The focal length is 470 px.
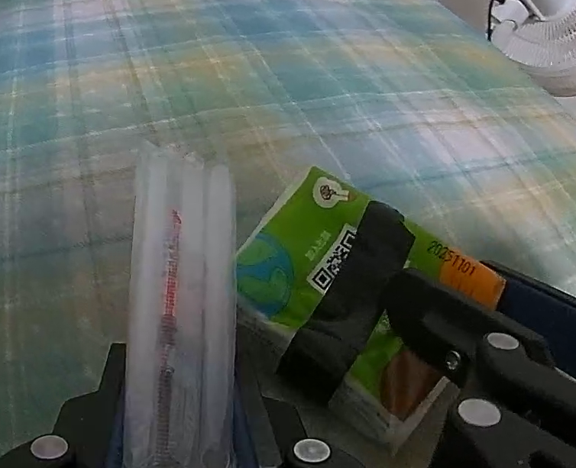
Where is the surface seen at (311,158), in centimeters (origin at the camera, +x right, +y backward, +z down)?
(1.0, -19.9, -3.2)

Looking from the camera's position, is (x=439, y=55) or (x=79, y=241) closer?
(x=79, y=241)

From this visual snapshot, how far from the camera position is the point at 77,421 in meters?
0.079

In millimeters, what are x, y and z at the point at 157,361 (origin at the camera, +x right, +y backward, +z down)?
(-28, -97, 28)

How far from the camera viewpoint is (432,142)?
222 mm

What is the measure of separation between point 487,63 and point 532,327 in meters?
0.241

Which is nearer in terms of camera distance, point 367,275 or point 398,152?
point 367,275

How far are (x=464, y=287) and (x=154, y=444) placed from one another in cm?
9.2

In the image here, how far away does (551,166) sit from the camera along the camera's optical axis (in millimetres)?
231

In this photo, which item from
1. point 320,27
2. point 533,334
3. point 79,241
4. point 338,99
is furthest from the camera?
point 320,27

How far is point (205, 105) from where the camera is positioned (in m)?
0.213

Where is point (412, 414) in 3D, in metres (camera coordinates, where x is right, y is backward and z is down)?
(0.037, -0.122, 0.049)

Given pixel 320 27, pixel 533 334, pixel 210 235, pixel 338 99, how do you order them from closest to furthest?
pixel 533 334 → pixel 210 235 → pixel 338 99 → pixel 320 27

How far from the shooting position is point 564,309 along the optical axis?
113mm

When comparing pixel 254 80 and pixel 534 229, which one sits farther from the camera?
pixel 254 80

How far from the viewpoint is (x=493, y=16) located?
590 mm

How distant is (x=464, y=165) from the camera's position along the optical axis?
215 millimetres

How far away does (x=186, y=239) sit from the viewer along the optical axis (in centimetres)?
12.0

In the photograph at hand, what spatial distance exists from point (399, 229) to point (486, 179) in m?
0.099

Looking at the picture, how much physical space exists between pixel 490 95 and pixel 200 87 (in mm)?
178

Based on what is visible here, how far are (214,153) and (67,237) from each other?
7.1 centimetres

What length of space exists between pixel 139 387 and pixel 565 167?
0.248 m

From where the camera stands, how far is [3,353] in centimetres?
12.1
